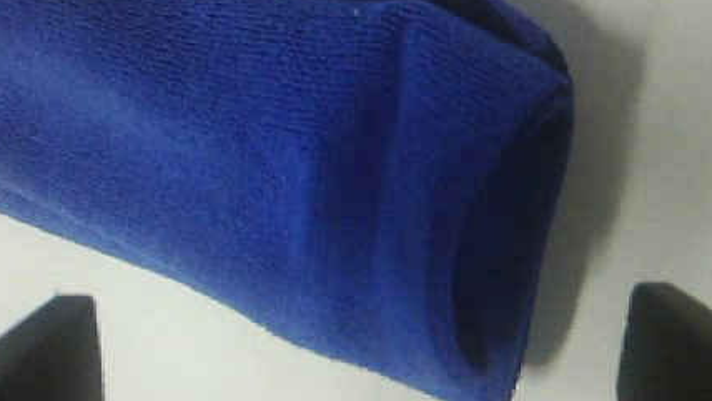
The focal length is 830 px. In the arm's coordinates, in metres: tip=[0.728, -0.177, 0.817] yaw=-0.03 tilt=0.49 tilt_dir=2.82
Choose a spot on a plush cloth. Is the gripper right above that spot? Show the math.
Plush cloth: pixel (263, 103)
Spot straight below the gripper: (432, 274)
Offset right in the picture ≈ -0.034 m
Offset up in the picture ≈ 0.028 m
Picture right, in the arm's axes = (cos(yaw), sin(yaw)) = (cos(-0.03), sin(-0.03)) = (1.000, -0.030)
Picture up, in the arm's axes = (-sin(yaw), cos(yaw)) = (0.030, 1.000)
Move = offset right × picture right + offset up × picture up = -0.034 × (1.000, -0.030) + 0.028 × (0.030, 1.000) = (-0.033, 0.029) m
Goal = tip + move = (0.728, -0.177) + (-0.033, 0.029) = (0.695, -0.148) m
Length of the move = √((-0.033)² + 0.029²) = 0.044 m
Lined up (within 0.02 m)? 0.044 ≥ 0.02, so no
